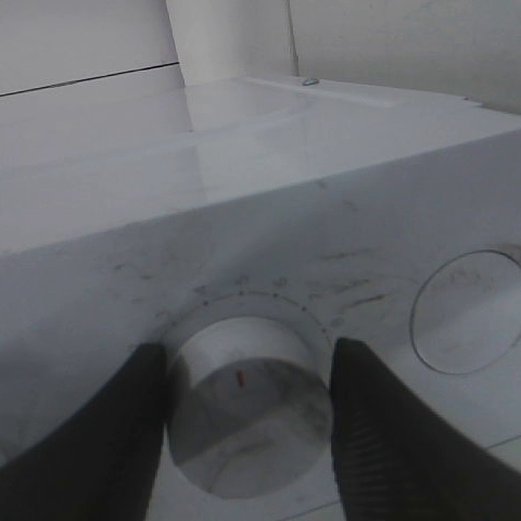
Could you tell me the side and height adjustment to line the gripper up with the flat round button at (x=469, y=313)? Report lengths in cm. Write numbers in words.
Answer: Right six centimetres, up zero centimetres.
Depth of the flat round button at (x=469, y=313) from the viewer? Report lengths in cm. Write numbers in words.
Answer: Fifteen centimetres.
